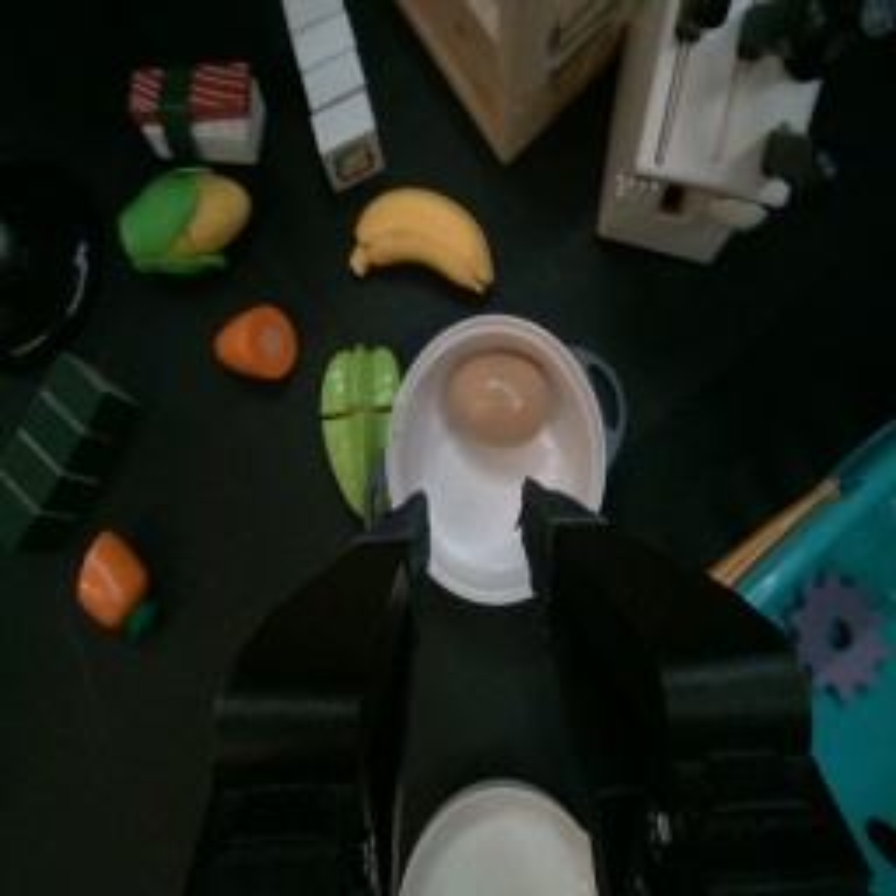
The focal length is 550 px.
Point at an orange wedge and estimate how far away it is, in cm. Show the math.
Position in the image: (264, 344)
Edges: (215, 341), (295, 341)
Apparent size = 295 − 215 = 80 px
Physical size ≈ 4.9 cm
Distance = focal length × physical size ÷ apparent size = 550 × 4.9 ÷ 80 = 33.7 cm
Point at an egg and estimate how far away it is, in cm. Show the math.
Position in the image: (502, 400)
Edges: (446, 399), (547, 399)
Apparent size = 547 − 446 = 101 px
Physical size ≈ 5.8 cm
Distance = focal length × physical size ÷ apparent size = 550 × 5.8 ÷ 101 = 31.6 cm
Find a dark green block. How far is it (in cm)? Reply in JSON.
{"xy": [89, 397], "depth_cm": 33.6}
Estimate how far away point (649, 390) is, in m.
0.348
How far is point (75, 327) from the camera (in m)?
0.371
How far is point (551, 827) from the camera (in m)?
0.301
